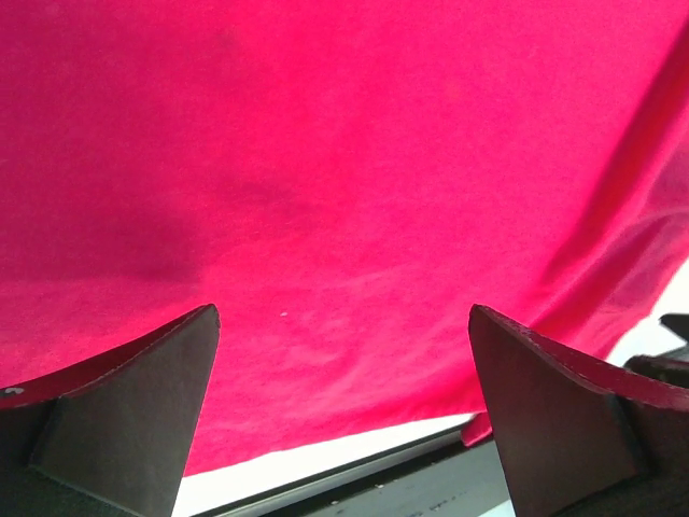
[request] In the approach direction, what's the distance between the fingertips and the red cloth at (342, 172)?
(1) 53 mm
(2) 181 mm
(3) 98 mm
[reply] (1) 53 mm
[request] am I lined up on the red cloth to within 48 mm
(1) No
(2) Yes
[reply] (2) Yes
